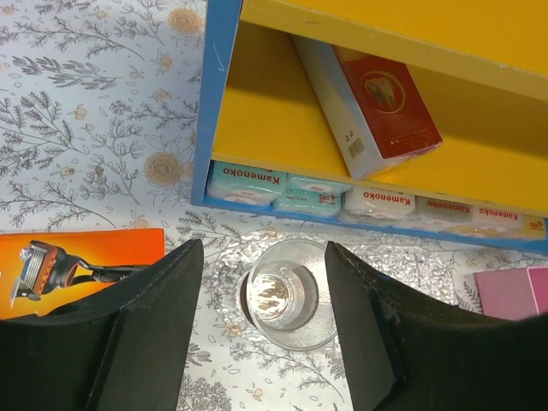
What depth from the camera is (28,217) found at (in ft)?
1.063

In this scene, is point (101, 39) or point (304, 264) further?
point (101, 39)

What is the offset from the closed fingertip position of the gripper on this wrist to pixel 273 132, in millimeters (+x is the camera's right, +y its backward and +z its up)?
(6, -99, 74)

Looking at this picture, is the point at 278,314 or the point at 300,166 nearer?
the point at 300,166

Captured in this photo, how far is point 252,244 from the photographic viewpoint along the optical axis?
1.210ft

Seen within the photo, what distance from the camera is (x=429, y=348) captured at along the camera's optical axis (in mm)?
56

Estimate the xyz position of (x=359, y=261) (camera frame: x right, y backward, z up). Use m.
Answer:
(0.032, -0.115, -0.018)

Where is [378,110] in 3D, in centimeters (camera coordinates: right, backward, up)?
(7.5, -22.5, 6.6)

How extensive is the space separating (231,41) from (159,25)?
344mm

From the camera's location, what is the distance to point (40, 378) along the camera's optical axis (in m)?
0.050

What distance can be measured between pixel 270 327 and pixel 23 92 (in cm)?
35.2

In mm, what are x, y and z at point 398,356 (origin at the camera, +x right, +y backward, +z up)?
(27, -70, -31)

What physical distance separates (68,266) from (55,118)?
0.538 feet

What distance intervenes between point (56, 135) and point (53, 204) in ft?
0.246

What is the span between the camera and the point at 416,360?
0.061m

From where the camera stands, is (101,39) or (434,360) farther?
(101,39)

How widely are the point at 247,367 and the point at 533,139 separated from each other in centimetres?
35.2

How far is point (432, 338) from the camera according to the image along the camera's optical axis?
5.5 centimetres

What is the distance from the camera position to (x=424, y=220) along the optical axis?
1.188 ft

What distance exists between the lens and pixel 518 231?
409 millimetres

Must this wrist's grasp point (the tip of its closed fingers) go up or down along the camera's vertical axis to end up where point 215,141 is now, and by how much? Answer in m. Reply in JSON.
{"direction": "up", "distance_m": 0.065}

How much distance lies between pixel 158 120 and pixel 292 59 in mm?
183

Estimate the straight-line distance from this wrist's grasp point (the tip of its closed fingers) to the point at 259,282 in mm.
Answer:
215

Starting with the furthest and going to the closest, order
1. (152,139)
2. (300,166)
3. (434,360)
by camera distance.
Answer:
(152,139) → (300,166) → (434,360)

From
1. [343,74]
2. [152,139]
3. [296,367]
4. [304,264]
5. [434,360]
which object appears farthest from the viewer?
[152,139]

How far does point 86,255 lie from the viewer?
1.013ft

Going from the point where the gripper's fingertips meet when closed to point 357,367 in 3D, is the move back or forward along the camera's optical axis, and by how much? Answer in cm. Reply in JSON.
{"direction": "back", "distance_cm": 4.9}
